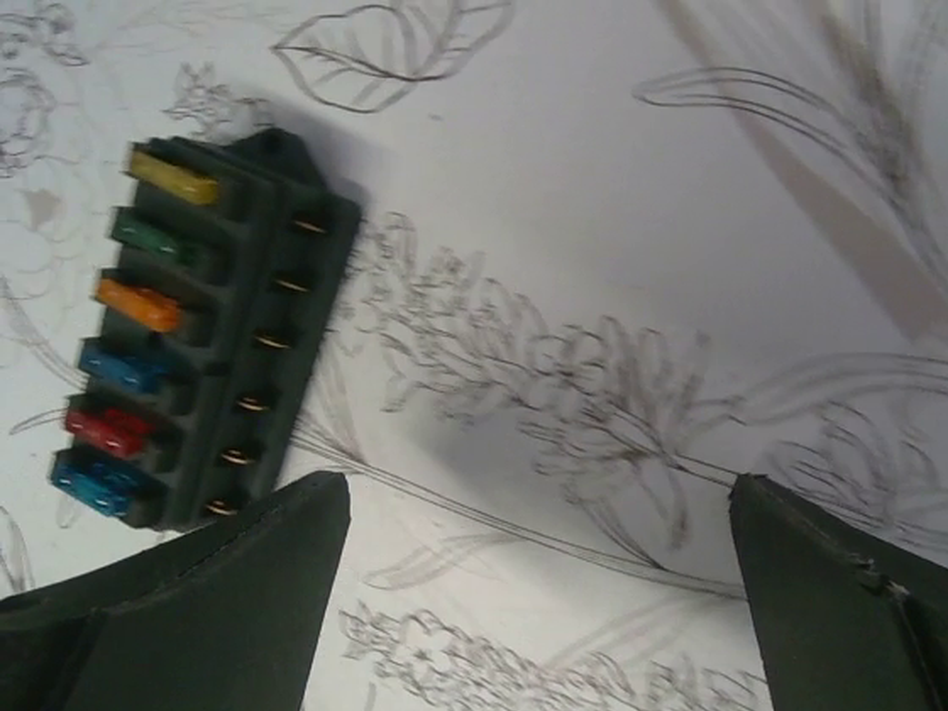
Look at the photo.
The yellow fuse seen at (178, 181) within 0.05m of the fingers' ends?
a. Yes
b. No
b
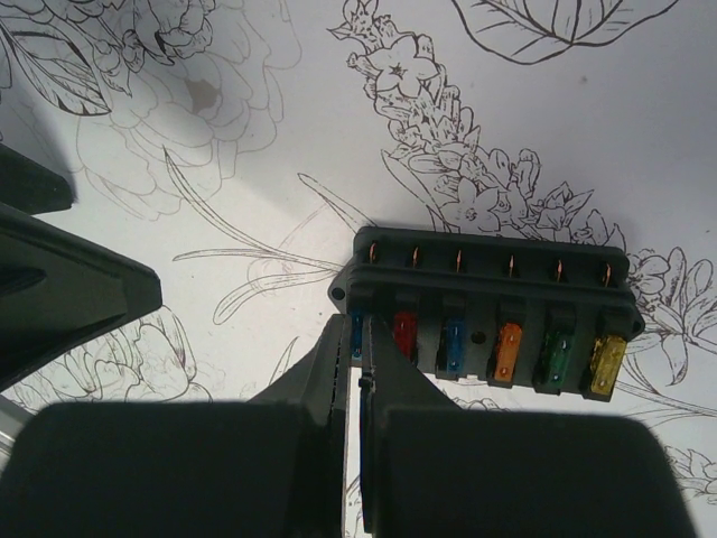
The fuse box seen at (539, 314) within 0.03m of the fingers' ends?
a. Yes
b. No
b
